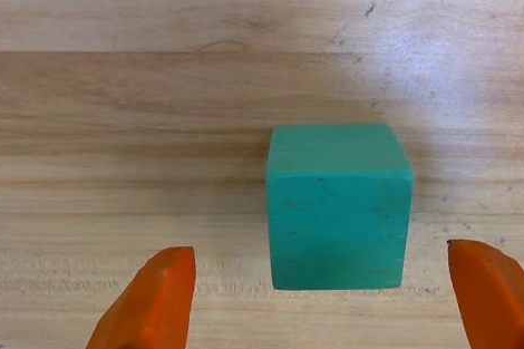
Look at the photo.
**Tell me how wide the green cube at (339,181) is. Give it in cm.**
It measures about 3.9 cm.

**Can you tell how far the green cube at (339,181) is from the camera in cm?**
About 11.7 cm from the camera.

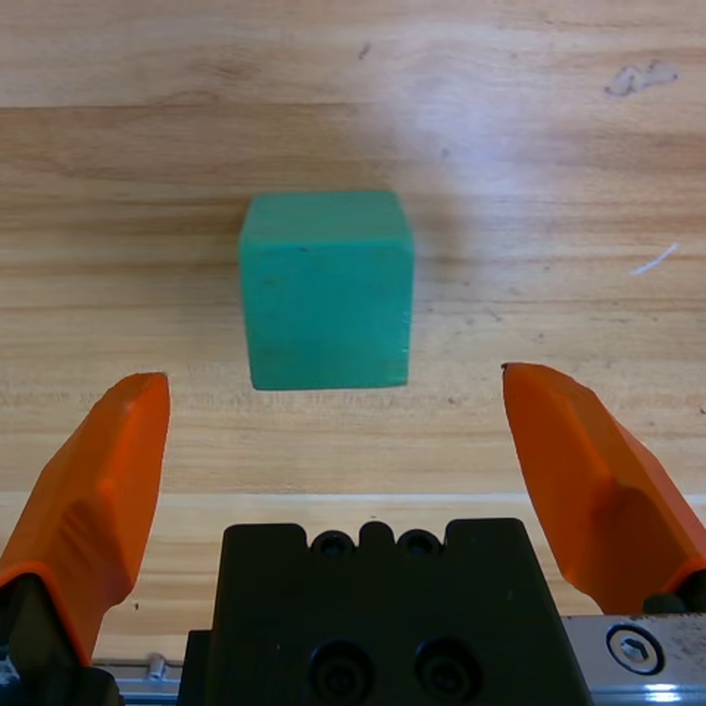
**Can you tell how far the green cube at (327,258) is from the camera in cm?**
About 13.0 cm from the camera.

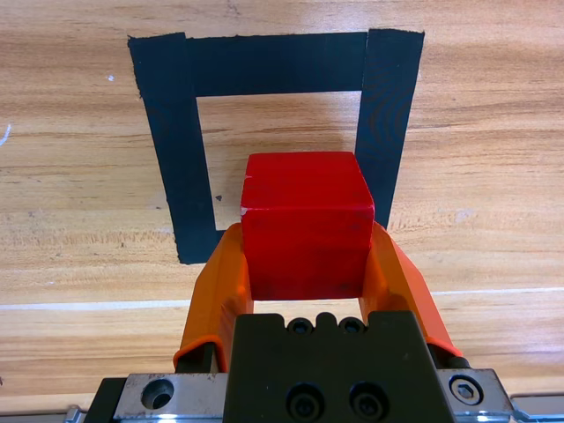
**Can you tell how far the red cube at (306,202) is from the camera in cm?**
About 10.5 cm from the camera.

